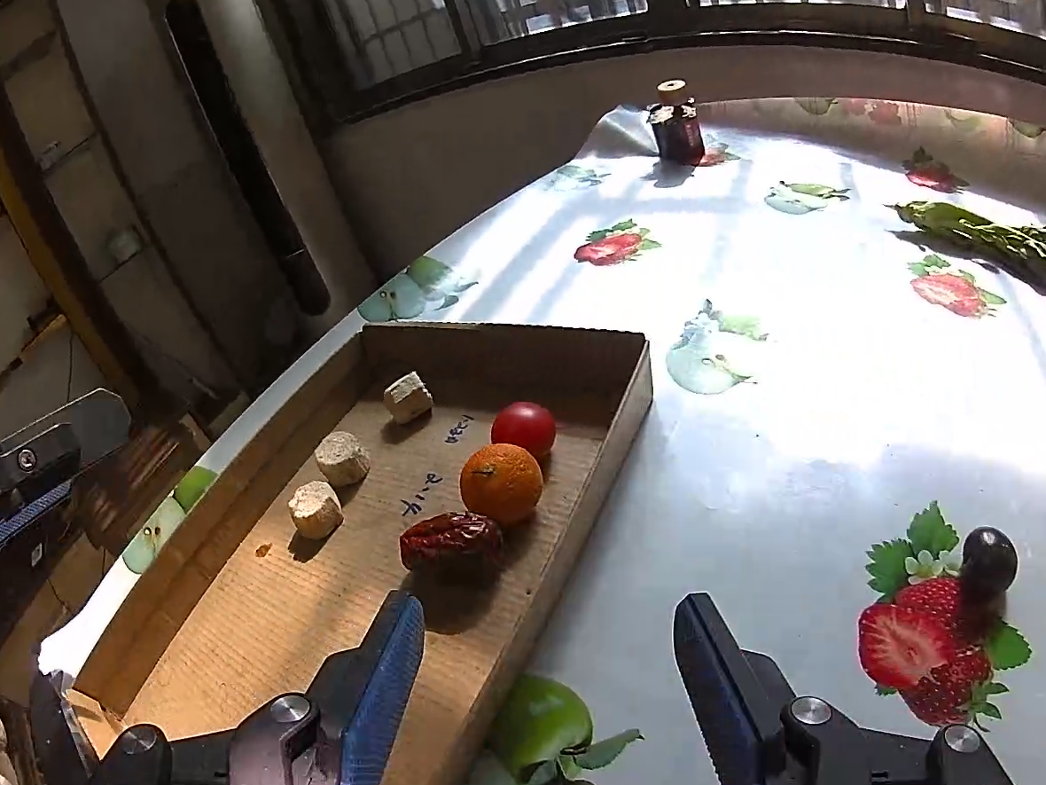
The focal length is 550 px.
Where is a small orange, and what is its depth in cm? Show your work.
Position in the image: (502, 482)
Opposite edges: (465, 465), (539, 498)
Apparent size = √((539 − 465)² + (498 − 465)²) = 81 px
True size ≈ 3.4 cm
Depth = focal length × true size ÷ apparent size = 550 × 3.4 ÷ 81 = 23.1 cm
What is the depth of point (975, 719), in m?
0.127
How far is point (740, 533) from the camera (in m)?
0.211
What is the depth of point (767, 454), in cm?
23.5
